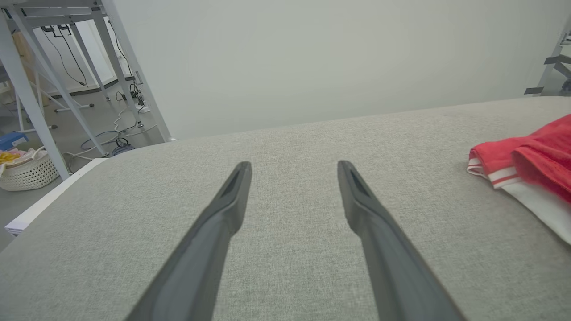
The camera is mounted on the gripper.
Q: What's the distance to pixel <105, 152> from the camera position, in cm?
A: 116.9 centimeters
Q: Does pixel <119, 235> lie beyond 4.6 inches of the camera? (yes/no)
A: Yes
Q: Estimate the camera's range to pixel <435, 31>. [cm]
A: 54.7 centimeters
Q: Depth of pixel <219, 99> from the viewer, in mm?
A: 634 millimeters
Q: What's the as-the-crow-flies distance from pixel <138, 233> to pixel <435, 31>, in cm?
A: 74.9 centimeters
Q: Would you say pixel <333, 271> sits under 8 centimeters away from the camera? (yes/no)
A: No
